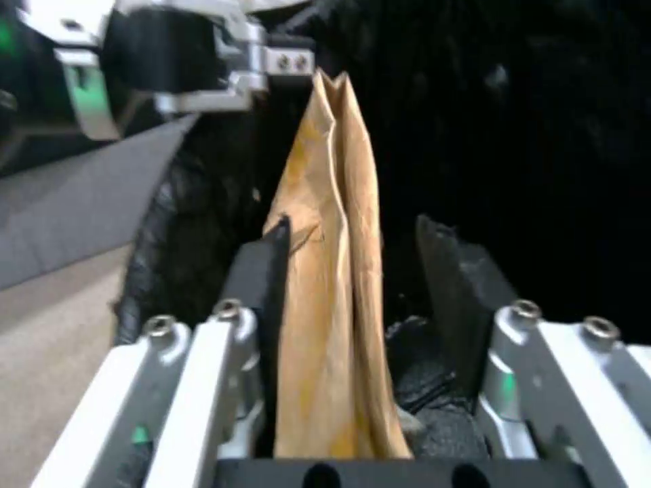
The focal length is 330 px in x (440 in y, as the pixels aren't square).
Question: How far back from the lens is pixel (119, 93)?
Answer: Maybe 15.7 cm.

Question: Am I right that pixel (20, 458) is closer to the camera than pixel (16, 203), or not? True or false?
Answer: true

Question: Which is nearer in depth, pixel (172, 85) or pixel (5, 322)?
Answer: Pixel (172, 85) is the nearer one.

